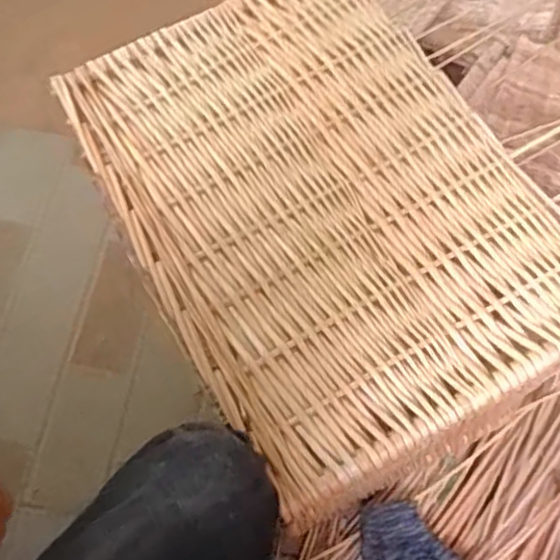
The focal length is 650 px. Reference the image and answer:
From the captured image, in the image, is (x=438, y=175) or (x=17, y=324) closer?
(x=438, y=175)

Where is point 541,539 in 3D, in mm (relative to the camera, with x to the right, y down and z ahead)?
(318, 316, 775)

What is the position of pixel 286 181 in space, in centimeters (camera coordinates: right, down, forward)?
(0.6, -9.3, 63.4)

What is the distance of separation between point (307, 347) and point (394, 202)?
0.551ft

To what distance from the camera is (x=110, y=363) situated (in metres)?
0.887

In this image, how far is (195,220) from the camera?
618mm

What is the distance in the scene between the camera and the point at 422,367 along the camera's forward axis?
1.805ft

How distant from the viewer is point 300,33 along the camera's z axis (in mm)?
707

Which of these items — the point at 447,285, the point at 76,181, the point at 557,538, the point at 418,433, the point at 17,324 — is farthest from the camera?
the point at 76,181

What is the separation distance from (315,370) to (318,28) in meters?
0.375

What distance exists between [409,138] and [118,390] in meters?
0.499

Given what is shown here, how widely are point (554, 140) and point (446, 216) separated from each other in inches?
19.24

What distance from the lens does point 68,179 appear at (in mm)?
1017

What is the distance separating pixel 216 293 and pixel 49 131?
0.612 meters

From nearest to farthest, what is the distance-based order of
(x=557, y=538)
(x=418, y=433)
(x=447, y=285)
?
(x=418, y=433) < (x=447, y=285) < (x=557, y=538)

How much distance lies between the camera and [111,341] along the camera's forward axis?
2.952ft

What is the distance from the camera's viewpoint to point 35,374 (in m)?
0.870

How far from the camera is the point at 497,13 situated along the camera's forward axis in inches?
45.18

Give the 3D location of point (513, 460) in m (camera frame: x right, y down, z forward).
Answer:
(0.306, 0.237, 0.844)

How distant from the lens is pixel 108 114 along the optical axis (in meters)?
0.670

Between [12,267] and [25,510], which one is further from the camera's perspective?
[12,267]

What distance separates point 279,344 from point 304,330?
0.026 metres

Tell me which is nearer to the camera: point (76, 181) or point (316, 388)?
point (316, 388)
